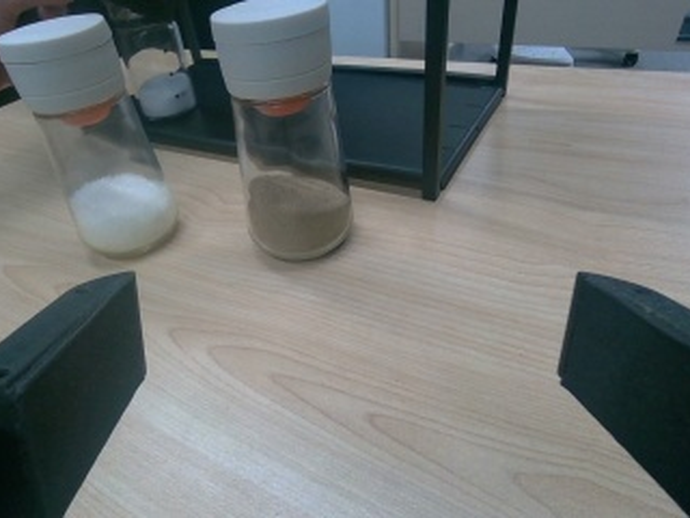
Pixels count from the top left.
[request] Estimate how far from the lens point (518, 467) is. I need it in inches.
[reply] 7.9 inches
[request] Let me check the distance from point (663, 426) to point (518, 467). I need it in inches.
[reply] 5.4 inches
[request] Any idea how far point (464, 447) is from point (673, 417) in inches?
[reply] 5.6 inches
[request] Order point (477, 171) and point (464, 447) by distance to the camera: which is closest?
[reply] point (464, 447)
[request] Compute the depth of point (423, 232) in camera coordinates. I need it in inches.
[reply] 13.0 inches
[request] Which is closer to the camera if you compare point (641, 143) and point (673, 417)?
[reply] point (673, 417)
